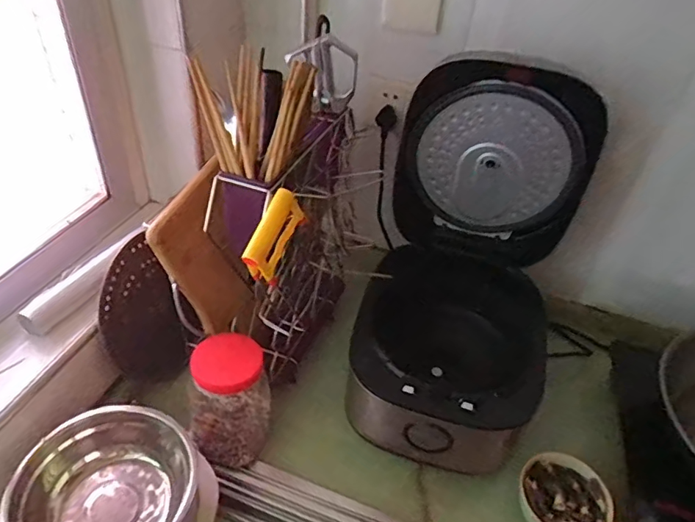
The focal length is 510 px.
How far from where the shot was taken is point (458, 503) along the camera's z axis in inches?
27.01

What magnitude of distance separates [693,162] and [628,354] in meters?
0.36

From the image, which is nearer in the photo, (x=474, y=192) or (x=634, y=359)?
(x=474, y=192)

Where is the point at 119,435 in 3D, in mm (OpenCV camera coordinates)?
(-268, 205, 599)

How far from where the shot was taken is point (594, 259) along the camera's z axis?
2.906 ft

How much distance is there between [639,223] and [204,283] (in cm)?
66.6

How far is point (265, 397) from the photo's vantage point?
739 millimetres

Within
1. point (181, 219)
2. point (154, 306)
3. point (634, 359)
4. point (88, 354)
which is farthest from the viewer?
point (634, 359)

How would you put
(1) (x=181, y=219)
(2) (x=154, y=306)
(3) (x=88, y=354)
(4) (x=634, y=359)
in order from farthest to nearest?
(4) (x=634, y=359)
(2) (x=154, y=306)
(3) (x=88, y=354)
(1) (x=181, y=219)

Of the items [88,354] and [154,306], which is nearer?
[88,354]

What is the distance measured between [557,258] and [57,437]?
80.1 centimetres

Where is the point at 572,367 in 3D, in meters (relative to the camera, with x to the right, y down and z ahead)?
(0.401, 0.190, 0.907)

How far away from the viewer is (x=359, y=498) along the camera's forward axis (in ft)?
2.25

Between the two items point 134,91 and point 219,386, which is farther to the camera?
point 134,91

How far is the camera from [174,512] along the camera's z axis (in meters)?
0.59

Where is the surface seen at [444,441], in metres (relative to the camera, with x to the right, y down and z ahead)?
(0.120, 0.222, 0.627)

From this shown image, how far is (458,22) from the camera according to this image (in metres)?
0.90

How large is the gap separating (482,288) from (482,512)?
1.041ft

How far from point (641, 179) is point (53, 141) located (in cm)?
94.4

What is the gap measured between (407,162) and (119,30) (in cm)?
44.4

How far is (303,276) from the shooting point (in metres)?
0.70

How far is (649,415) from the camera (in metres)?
0.87

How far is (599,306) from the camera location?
3.141 ft
